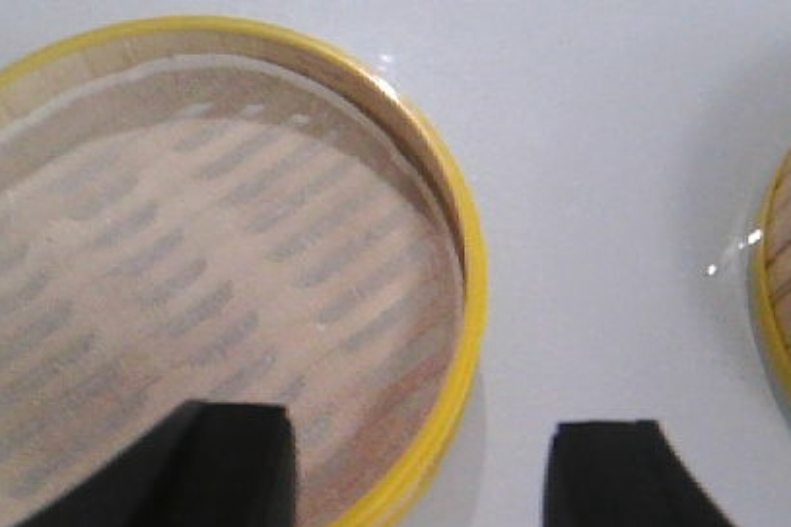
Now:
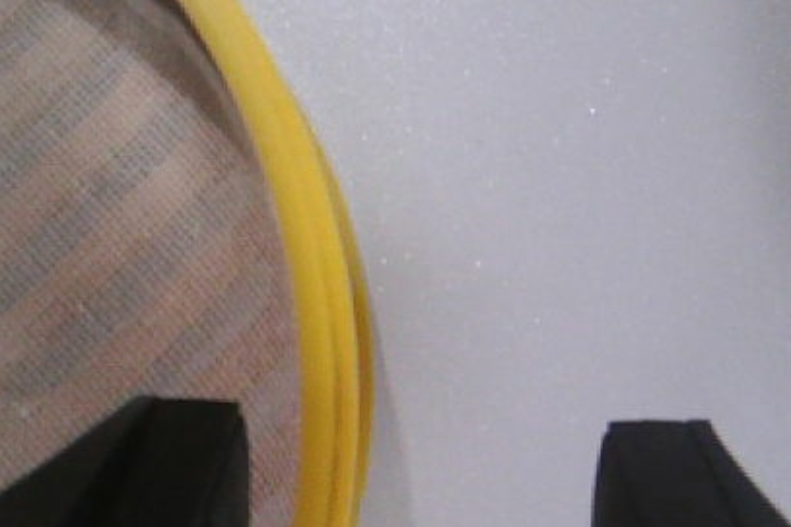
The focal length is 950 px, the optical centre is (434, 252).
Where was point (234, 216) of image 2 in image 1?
[427, 255]
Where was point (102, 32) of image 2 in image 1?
[375, 172]
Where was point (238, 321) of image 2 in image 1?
[424, 302]
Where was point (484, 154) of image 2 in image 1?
[541, 253]
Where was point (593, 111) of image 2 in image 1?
[597, 238]
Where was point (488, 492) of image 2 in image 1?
[534, 417]
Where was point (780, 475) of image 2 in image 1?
[687, 423]
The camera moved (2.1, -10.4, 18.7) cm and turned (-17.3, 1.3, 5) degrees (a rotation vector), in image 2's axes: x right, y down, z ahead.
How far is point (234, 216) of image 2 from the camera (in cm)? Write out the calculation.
Match in image 1: (427, 255)
Lens distortion: small
Corrected for the turn = (427, 255) rotated by (17.3, -1.3, -5) degrees = (392, -39)
Disparity in y = -39 - 216 = -255 px
Pixels from centre = -39 - 252 = -291 px
Depth = (focal length · move down - pixels from centre · move ahead) / disparity = (950 · (-10.4) - (-291) · 18.7) / (-255) = (-9880 - (-5441.7)) / (-255) = -4438.3 / (-255) = 17.4 cm
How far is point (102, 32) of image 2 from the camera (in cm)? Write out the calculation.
Match in image 1: (375, 172)
Lens distortion: small
Corrected for the turn = (375, 172) rotated by (17.3, -1.3, -5) degrees = (327, -127)
Disparity in x = 327 - 102 = 225 px
Pixels from centre = 327 - 434 = -107 px
Depth = (focal length · move right - pixels from centre · move ahead) / disparity = (950 · 2.1 - (-107) · 18.7) / 225 = (1995 - (-2000.9)) / 225 = 3995.9 / 225 = 17.8 cm
